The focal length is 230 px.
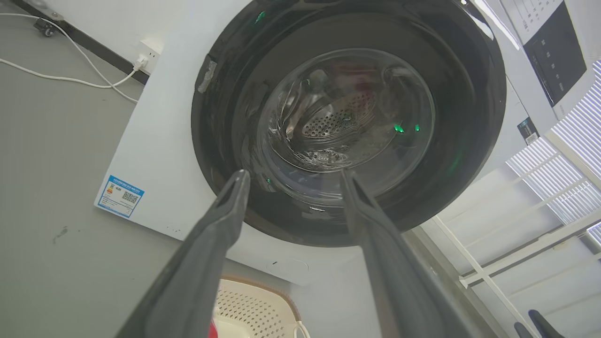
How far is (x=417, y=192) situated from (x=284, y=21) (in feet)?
1.29

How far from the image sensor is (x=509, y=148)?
471mm

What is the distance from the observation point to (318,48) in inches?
13.33

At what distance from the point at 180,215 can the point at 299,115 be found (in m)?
0.37

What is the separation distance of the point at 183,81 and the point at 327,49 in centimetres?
22.8

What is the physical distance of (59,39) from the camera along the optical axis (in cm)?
80.7

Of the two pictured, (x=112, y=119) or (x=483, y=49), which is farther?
(x=112, y=119)

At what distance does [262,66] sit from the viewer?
1.111 ft

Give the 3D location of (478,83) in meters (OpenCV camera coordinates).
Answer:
(0.282, -0.124, 0.357)

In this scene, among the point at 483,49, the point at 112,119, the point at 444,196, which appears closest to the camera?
the point at 483,49

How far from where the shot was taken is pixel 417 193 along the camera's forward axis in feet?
1.54

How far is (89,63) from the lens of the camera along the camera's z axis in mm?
830

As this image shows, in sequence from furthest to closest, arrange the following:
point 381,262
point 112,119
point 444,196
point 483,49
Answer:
point 112,119
point 444,196
point 483,49
point 381,262

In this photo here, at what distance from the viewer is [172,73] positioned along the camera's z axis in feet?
1.16

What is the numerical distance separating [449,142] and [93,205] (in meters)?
0.79

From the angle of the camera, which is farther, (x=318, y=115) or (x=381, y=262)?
(x=318, y=115)

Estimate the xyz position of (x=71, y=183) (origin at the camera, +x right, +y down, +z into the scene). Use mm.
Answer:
(-555, 52, 540)

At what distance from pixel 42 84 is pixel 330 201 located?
91.4cm

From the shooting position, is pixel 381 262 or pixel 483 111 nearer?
pixel 381 262

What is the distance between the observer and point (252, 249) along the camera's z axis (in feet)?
2.06

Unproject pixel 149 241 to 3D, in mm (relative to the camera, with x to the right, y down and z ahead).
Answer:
(-377, 200, 571)

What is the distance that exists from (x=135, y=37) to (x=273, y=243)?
92.1cm

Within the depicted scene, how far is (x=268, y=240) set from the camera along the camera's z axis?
607mm
